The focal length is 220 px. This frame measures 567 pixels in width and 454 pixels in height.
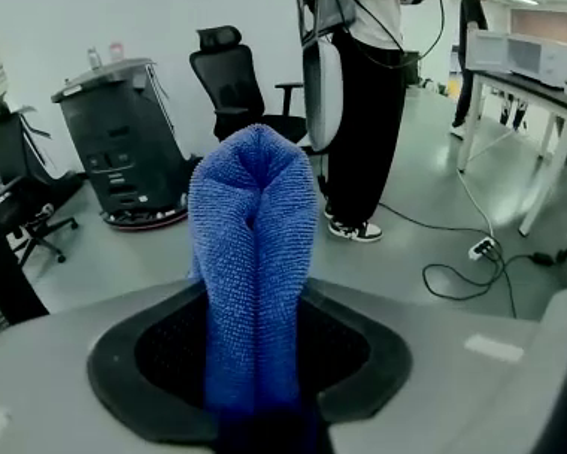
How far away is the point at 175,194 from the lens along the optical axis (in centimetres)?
136.6

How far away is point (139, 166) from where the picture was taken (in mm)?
1098

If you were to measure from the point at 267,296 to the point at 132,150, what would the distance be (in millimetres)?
1327

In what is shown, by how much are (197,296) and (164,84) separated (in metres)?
1.857

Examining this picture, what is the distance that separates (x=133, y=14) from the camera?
0.910 m

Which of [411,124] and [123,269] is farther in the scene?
[411,124]

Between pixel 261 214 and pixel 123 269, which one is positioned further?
pixel 123 269

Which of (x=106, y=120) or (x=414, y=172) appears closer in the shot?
(x=106, y=120)

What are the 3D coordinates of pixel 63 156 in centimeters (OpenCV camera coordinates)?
(-226.4, -60.6, 158.1)

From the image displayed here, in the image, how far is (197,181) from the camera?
0.296 feet

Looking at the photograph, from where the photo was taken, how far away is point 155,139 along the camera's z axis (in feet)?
3.686

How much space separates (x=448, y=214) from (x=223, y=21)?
193.7 centimetres

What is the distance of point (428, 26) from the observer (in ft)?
7.993

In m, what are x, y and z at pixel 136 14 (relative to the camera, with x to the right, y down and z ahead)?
(-1.027, -1.483, 0.917)

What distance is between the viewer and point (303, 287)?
0.086 metres

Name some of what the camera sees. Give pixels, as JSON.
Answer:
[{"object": "white work table", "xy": [563, 97]}, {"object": "black mesh office chair", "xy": [235, 84]}]

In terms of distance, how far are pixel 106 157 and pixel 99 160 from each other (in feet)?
0.206

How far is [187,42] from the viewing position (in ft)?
3.760
